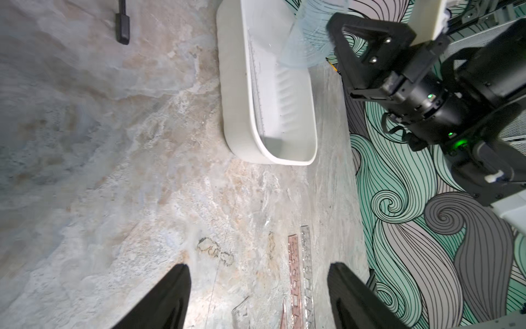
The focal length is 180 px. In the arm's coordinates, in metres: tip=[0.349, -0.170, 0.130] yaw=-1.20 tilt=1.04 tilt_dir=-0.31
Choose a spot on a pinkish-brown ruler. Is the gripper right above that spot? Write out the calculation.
Pinkish-brown ruler: at (293, 239)
Going straight down, the gripper lands at: (165, 248)
Offset right in the image ≈ 0.227 m
Offset up in the image ≈ -0.008 m (as if seen from straight overhead; perspective puts the point's pixel above the landing spot)
Image right, in the arm's axes = (cos(yaw), sin(yaw)) = (cos(-1.20), sin(-1.20)) = (0.362, -0.932)
Image up, in the arm's axes = (-sin(yaw), cos(yaw)) = (0.932, 0.362)
Move = offset right × image right + offset up × image up = 0.227 × (0.362, -0.932) + (-0.008) × (0.932, 0.362) = (0.075, -0.214) m
New position = tip + move = (0.349, -0.170) + (0.075, -0.214) = (0.424, -0.384) m
Distance to move = √(0.075² + (-0.214)²) = 0.227 m
Lined up (within 0.02 m)? 0.227 ≥ 0.02, so no
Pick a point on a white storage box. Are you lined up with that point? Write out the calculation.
White storage box: at (269, 120)
Going straight down, the gripper lands at: (165, 248)
Offset right in the image ≈ 0.153 m
Offset up in the image ≈ 0.185 m
Image right, in the arm's axes = (cos(yaw), sin(yaw)) = (cos(-1.20), sin(-1.20)) = (0.362, -0.932)
Image up, in the arm's axes = (-sin(yaw), cos(yaw)) = (0.932, 0.362)
Move = offset right × image right + offset up × image up = 0.153 × (0.362, -0.932) + 0.185 × (0.932, 0.362) = (0.228, -0.076) m
New position = tip + move = (0.349, -0.170) + (0.228, -0.076) = (0.577, -0.246) m
Distance to move = √(0.228² + (-0.076)²) = 0.240 m
Lined up (within 0.02 m)? 0.240 ≥ 0.02, so no
